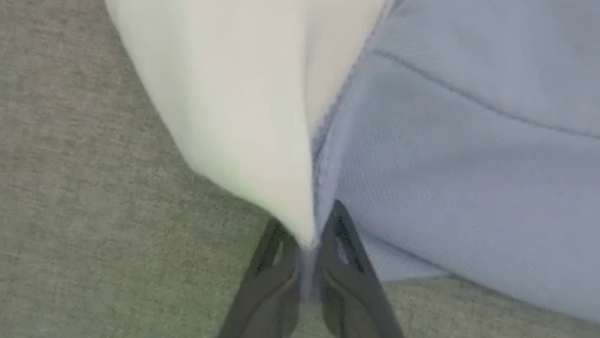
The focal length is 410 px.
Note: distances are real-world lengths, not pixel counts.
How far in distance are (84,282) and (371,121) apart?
8.5 centimetres

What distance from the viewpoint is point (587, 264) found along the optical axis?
10.4cm

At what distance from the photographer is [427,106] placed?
10.6 centimetres

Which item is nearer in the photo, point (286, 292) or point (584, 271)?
point (286, 292)

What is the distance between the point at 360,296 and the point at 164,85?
2.78 inches

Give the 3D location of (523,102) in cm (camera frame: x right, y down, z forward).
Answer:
(5.7, -1.7, 10.6)

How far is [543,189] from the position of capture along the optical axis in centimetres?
10.6

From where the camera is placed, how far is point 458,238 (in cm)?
10.4

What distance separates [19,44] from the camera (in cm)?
10.9

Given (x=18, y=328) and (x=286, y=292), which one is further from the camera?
(x=18, y=328)

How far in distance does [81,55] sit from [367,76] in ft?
0.25

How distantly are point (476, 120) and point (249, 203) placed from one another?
0.204 ft

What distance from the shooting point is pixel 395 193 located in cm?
10.6

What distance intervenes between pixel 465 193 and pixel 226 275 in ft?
0.21

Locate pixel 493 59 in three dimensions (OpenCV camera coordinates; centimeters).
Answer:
(5.0, -2.8, 10.6)

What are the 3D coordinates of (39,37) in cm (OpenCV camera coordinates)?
(-7.0, -3.6, 10.9)

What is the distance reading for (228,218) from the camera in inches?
4.14

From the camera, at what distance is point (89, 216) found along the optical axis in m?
0.10

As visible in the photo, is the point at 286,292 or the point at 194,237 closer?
the point at 286,292

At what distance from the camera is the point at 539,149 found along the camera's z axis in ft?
0.35

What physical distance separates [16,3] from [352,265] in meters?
0.11
